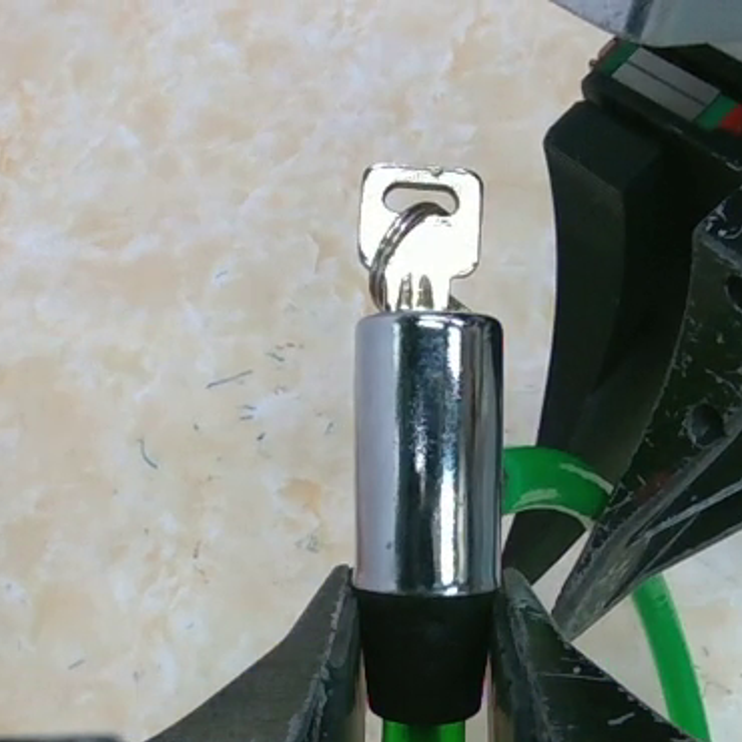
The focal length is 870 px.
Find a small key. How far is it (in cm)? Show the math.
Position in the image: (432, 259)
Opposite edges: (360, 235), (478, 242)
Size in the image = sqrt((478 - 360)^2 + (242 - 235)^2) = 118 px
True size ≈ 1.8 cm
Distance from the camera = focal length * true size / size in the image = 870 * 1.8 / 118 = 13.3 cm
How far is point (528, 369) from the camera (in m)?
0.41
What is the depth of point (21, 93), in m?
0.55
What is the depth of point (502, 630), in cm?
12.2
